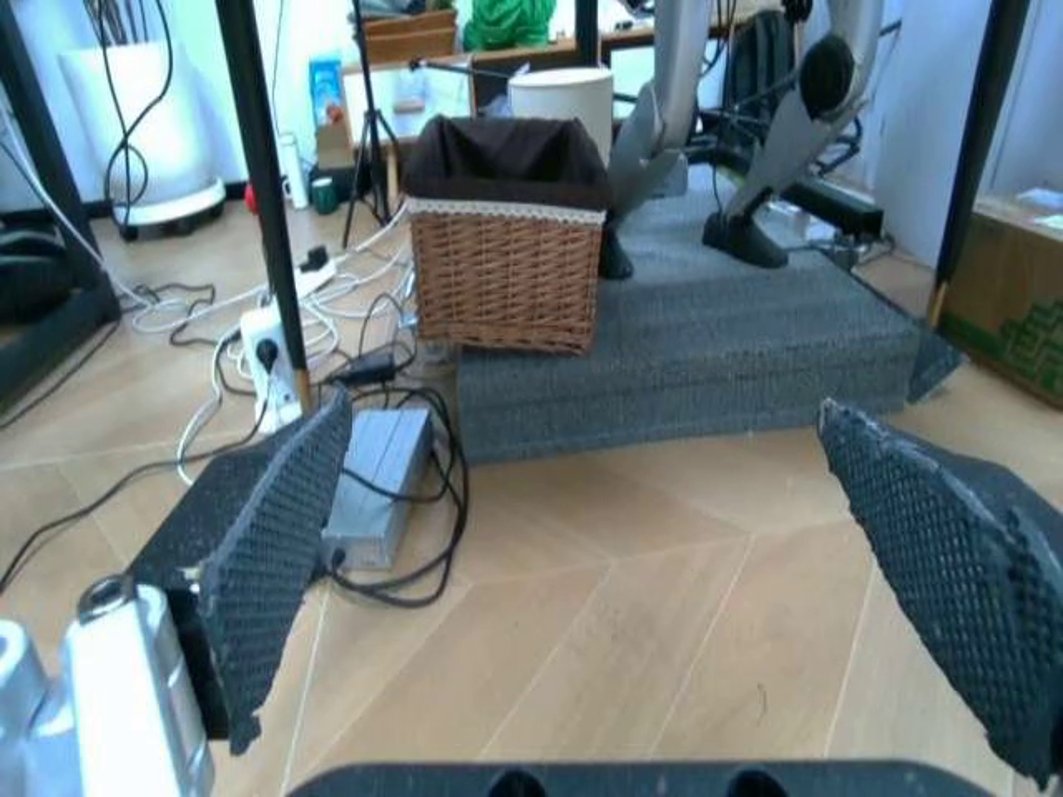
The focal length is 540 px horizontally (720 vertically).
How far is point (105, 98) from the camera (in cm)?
182.6
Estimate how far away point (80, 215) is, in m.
1.386
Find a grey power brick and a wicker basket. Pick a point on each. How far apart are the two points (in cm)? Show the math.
Grey power brick: pixel (379, 474), depth: about 81.8 cm
Wicker basket: pixel (507, 249), depth: about 83.2 cm
Gap across the image: about 32.3 cm
Depth gap = 83.2 - 81.8 = 1.4 cm
Distance = sqrt(gap across the image^2 + depth gap^2) = sqrt(32.3^2 + 1.4^2) = 32.3 cm
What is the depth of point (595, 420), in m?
0.893
